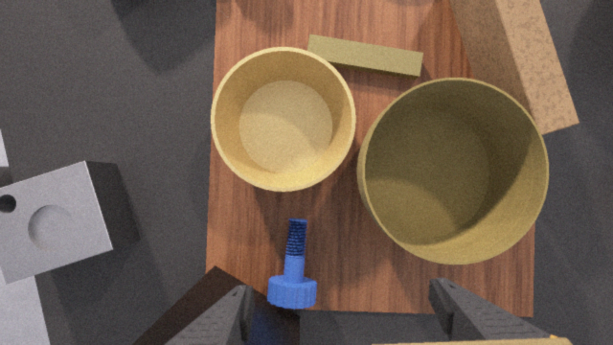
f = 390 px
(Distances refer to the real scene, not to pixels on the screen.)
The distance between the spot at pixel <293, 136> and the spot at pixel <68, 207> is 18 cm.
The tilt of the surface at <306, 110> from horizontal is 0 deg.
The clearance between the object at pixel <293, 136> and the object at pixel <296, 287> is 3 cm.
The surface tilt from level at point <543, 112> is 0 deg.
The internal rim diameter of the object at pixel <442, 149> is 12 cm.
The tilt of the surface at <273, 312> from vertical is 0 deg.
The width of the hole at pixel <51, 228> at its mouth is 3 cm.
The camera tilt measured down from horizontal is 89 deg.
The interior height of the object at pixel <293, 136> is 4 cm.
